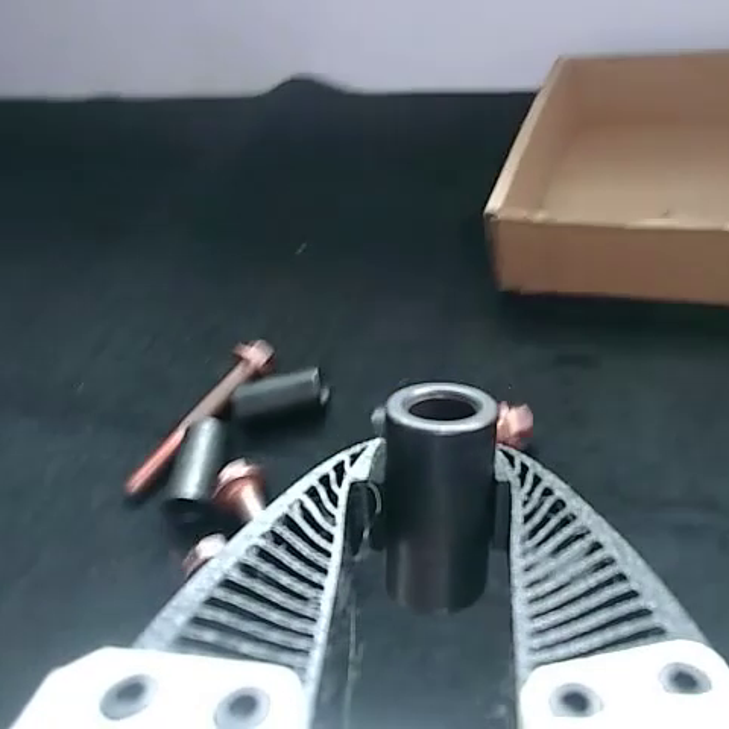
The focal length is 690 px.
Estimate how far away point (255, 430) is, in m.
0.286
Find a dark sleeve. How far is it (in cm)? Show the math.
Position in the image: (438, 494)
Edge pixels: (433, 612), (436, 382)
Apparent size = √((436 - 433)² + (612 - 382)²) = 230 px
Real size ≈ 4.1 cm
Depth = focal length · real size / apparent size = 690 · 4.1 / 230 = 12.3 cm
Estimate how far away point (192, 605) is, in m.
0.083
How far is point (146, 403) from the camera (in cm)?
30.9
